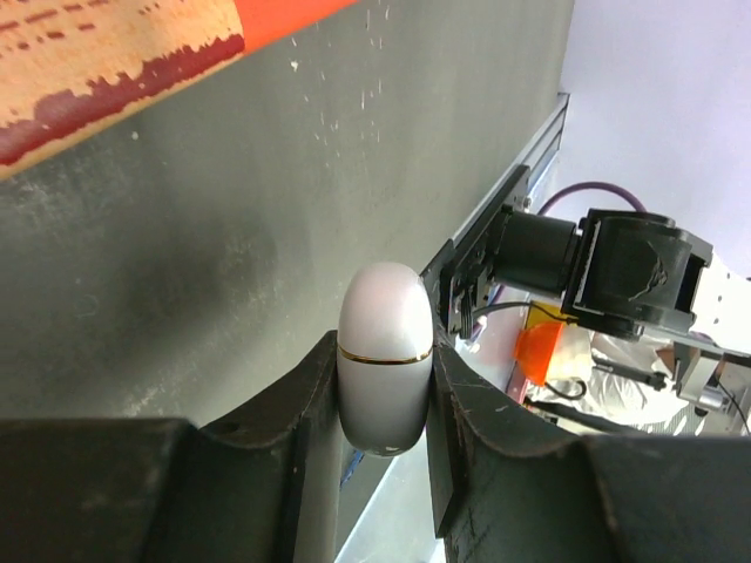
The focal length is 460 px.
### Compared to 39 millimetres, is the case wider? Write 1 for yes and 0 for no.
0

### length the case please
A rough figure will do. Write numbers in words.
forty-five millimetres

